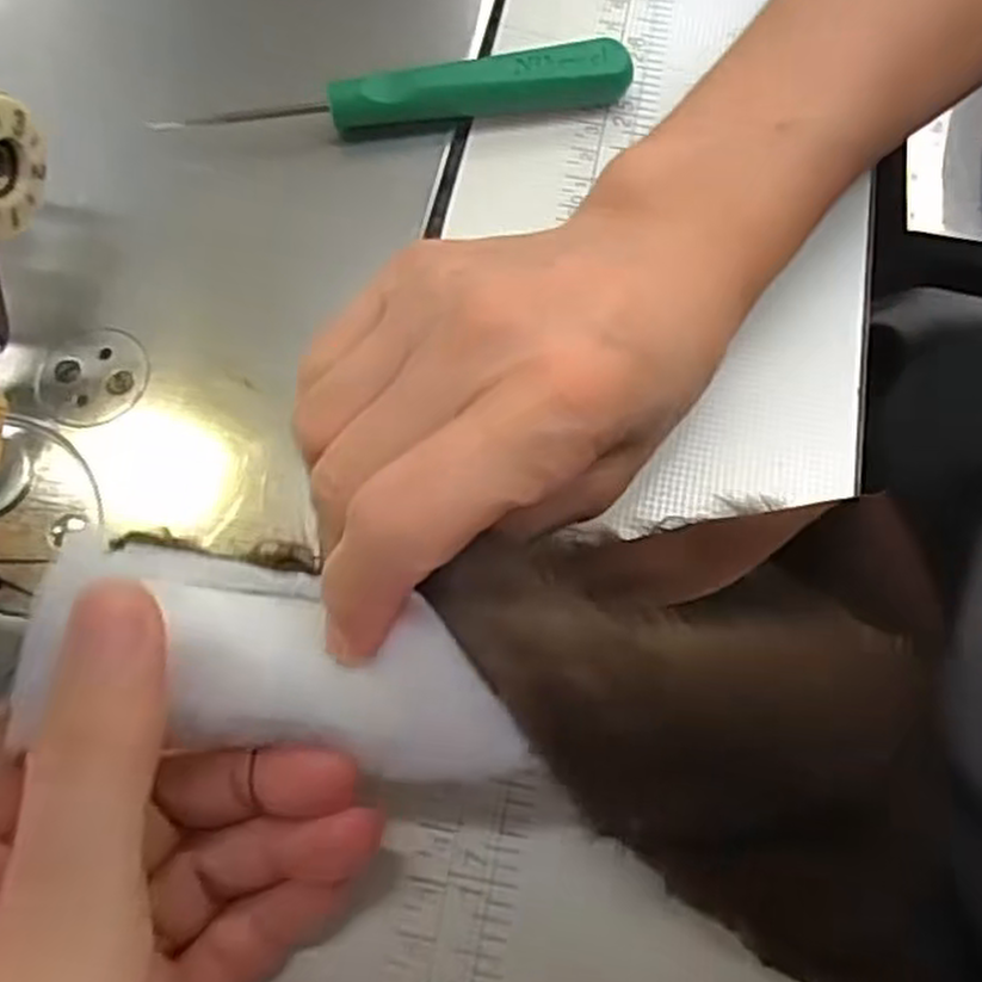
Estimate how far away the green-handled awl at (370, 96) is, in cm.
26.0
